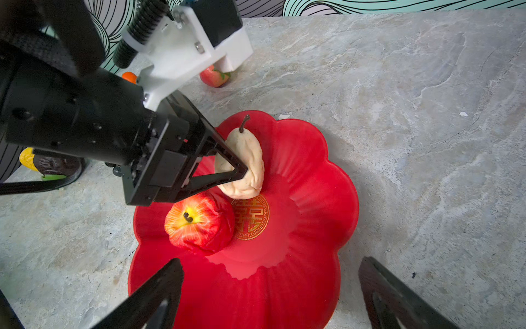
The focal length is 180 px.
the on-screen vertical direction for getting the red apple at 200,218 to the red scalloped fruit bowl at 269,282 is down
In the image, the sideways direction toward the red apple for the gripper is left.
